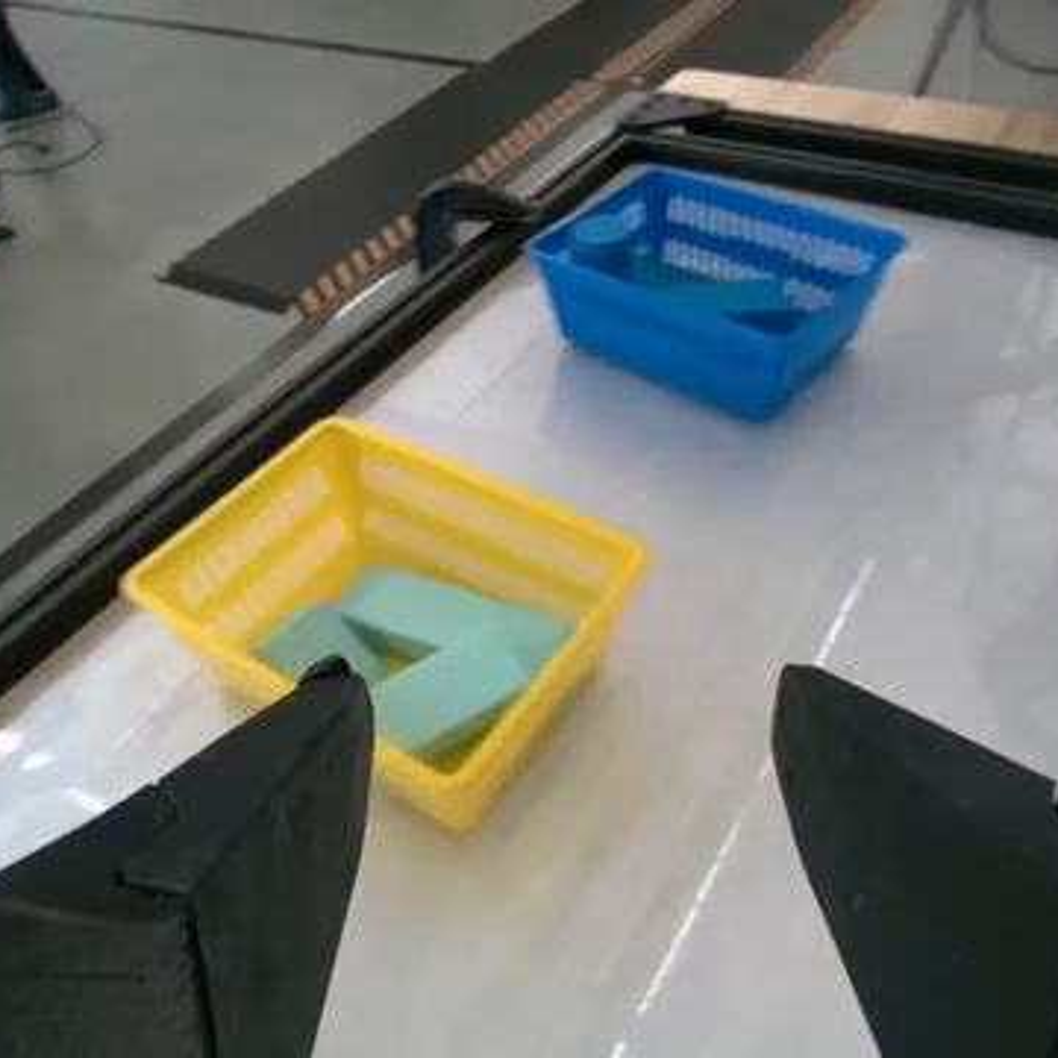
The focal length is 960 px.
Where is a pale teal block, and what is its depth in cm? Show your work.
Location: (315, 633)
Edge pixels: (269, 640), (368, 644)
Size in the image = sqrt((368 - 269)**2 + (644 - 640)**2) = 99 px
Real size ~ 3.6 cm
Distance from the camera = focal length * real size / size in the image = 960 * 3.6 / 99 = 34.9 cm
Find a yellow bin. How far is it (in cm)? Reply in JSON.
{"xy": [354, 501], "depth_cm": 40.0}
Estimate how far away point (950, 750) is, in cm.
8.2
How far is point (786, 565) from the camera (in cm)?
38.6
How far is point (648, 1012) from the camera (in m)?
0.271
